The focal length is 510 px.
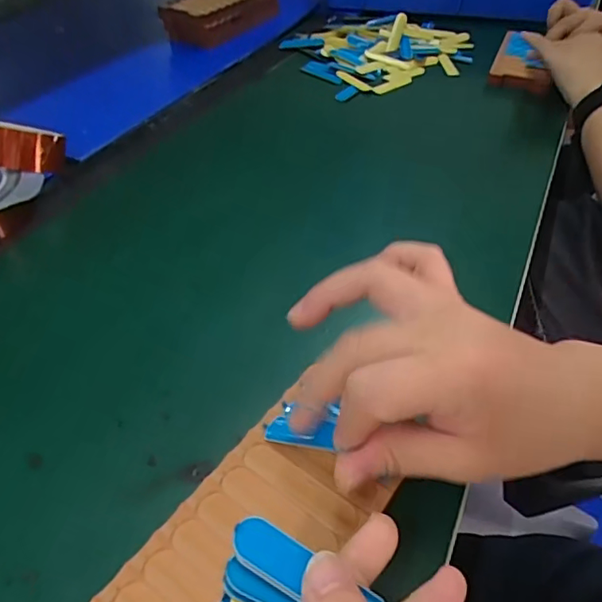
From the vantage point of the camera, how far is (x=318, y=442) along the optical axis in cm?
23.1

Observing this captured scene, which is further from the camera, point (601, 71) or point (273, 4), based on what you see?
point (273, 4)

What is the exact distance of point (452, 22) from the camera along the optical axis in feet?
2.50

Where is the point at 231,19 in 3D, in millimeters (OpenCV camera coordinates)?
(-93, -379, 690)

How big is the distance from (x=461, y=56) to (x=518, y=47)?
7.4 cm

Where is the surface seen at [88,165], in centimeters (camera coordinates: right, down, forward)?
(-19.2, -12.3, 46.5)

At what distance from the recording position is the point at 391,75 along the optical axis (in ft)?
2.05

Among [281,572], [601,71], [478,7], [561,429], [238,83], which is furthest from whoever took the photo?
[478,7]

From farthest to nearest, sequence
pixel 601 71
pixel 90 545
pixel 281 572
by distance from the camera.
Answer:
pixel 601 71
pixel 90 545
pixel 281 572

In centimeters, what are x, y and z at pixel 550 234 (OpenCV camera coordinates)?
(30.5, -8.2, 62.6)

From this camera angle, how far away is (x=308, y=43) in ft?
2.18

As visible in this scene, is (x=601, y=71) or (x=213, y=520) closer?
(x=213, y=520)

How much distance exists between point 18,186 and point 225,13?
425mm

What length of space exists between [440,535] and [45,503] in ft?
0.63

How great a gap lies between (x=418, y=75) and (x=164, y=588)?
614mm

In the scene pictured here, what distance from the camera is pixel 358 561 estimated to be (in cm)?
18.7

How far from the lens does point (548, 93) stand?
58.8 centimetres

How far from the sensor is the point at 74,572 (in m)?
0.23

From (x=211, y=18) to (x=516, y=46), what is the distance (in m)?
0.41

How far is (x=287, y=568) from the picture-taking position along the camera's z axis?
0.571 feet

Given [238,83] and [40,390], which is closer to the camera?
[40,390]

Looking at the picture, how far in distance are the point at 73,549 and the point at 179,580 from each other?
2.29 inches

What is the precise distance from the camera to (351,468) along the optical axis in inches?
8.53
